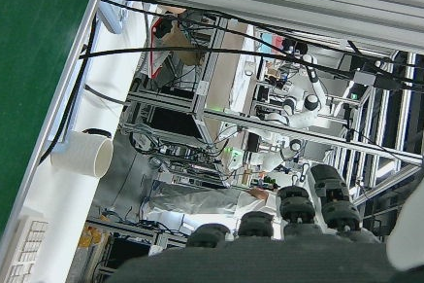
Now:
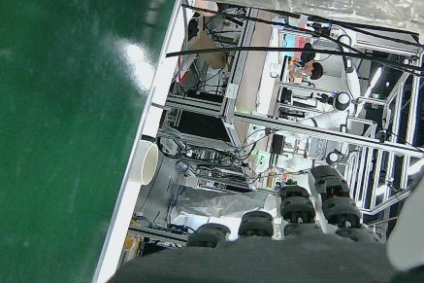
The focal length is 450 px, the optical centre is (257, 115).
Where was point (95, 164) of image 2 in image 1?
out of view
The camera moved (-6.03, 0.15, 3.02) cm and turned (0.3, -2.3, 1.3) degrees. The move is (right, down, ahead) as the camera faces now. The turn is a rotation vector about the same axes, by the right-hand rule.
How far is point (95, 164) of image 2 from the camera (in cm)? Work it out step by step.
Same point in image 1: out of view, so can't triangulate
Estimated depth ≈ 25.0 cm
